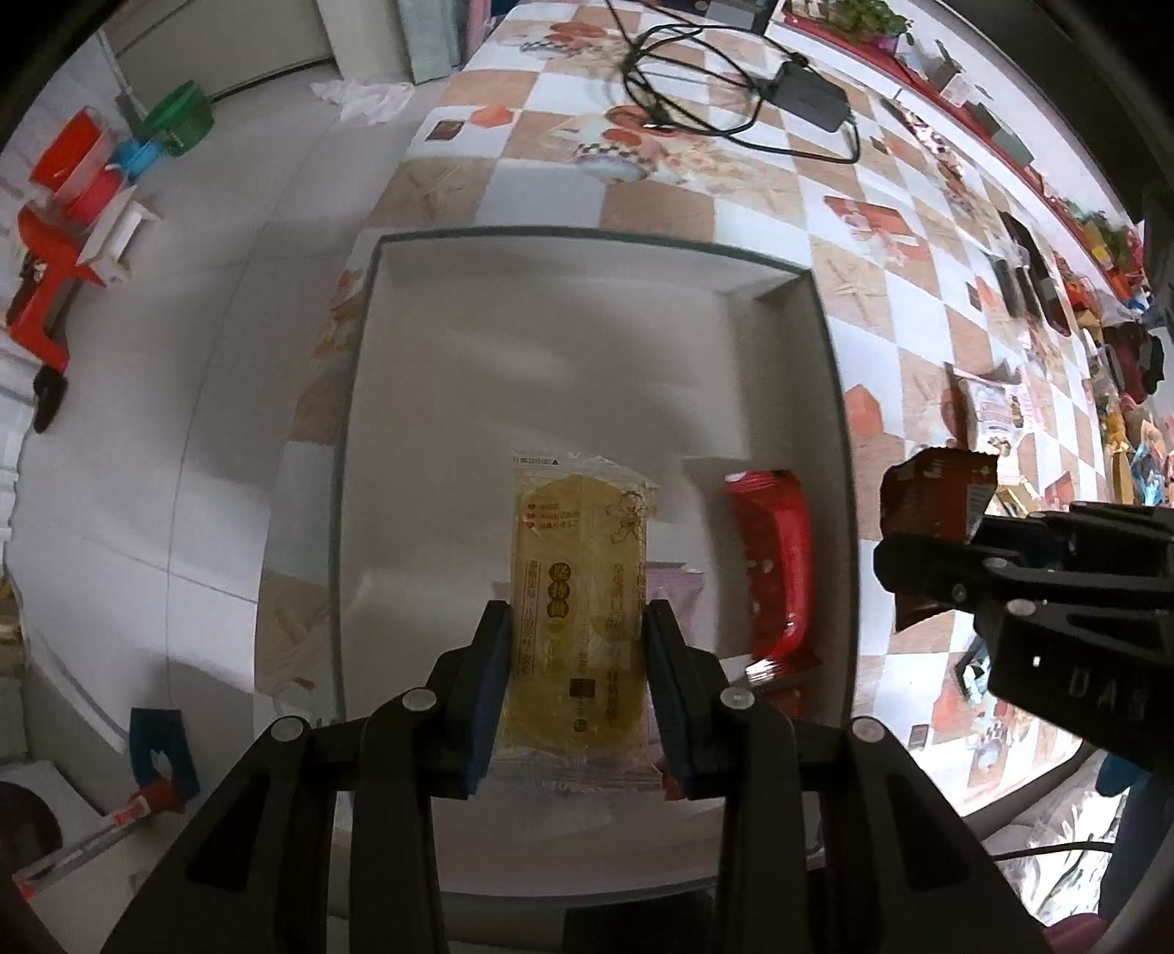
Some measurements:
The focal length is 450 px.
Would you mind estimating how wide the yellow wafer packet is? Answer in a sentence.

For the yellow wafer packet, the width is 3.5 cm.

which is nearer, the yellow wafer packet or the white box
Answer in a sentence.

Measured from the camera, the closer of the yellow wafer packet and the white box is the yellow wafer packet.

